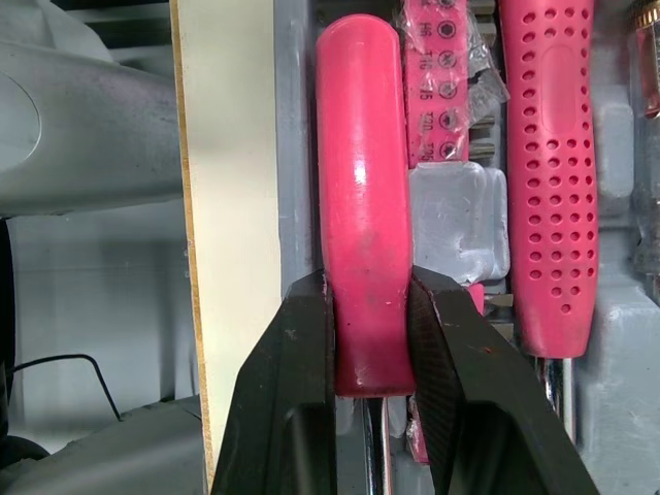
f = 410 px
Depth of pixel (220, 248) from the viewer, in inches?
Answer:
Around 5.1 in.
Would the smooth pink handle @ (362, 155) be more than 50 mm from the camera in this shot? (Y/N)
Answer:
Y
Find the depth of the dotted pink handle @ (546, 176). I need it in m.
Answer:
Roughly 0.101 m from the viewpoint.
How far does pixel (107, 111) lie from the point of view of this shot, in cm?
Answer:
Approximately 23.6 cm.
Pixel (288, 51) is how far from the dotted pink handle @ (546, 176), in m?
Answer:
Looks like 0.074 m.
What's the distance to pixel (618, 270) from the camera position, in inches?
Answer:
About 4.3 in.
